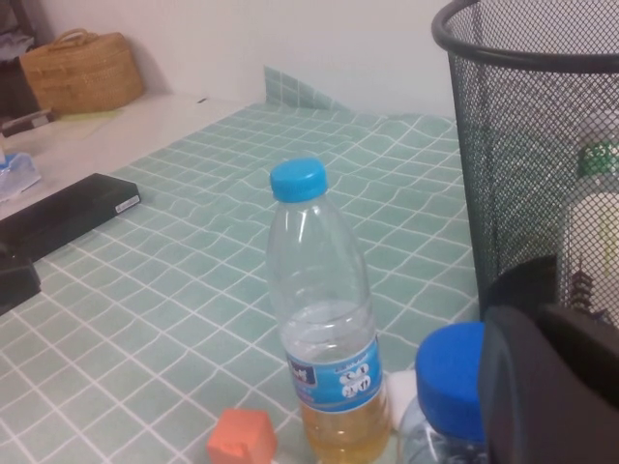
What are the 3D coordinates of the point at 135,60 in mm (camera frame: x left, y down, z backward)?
(405, -436, -1400)

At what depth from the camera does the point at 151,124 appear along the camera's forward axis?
1.251m

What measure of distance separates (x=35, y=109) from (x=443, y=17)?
4.664ft

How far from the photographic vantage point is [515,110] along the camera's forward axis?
0.348 metres

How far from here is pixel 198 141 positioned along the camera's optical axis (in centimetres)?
113.8

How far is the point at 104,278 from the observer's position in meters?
0.749

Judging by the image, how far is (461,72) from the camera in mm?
369

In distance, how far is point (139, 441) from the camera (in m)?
0.492

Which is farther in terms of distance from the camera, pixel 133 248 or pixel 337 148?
pixel 337 148

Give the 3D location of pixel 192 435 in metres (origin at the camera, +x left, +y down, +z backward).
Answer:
(0.094, 0.158, -0.485)

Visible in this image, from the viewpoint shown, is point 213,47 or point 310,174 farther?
point 213,47

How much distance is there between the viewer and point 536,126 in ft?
1.135

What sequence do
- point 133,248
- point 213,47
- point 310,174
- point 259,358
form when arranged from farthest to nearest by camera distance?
point 213,47, point 133,248, point 259,358, point 310,174

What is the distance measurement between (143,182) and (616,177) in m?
0.825

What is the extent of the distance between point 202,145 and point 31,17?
87.8 cm

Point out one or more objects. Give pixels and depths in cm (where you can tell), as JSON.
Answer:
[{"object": "orange cube", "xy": [243, 438], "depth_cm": 43.0}, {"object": "light-blue-capped bottle", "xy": [326, 320], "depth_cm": 36.3}, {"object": "mesh wastebasket", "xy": [522, 145]}, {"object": "green-banded bottle", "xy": [595, 217], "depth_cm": 35.2}, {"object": "checked tabletop", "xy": [194, 280], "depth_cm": 70.6}, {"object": "dark-blue cap", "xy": [450, 384], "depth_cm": 20.8}]

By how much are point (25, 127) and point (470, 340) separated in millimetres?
1416

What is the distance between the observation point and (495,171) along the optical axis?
1.284 ft
